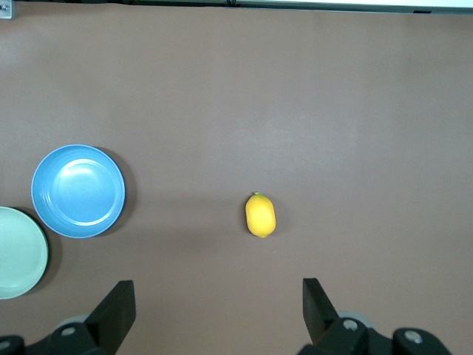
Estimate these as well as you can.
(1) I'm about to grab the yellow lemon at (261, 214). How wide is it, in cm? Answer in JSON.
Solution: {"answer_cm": 6.1}
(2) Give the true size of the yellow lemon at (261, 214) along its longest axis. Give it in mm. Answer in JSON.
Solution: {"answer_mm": 92}
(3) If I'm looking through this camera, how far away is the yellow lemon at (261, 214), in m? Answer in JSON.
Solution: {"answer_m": 0.563}
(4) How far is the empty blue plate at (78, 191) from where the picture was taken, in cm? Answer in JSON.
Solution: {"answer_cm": 60.9}
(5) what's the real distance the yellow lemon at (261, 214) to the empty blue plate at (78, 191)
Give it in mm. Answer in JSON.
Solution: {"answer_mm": 393}
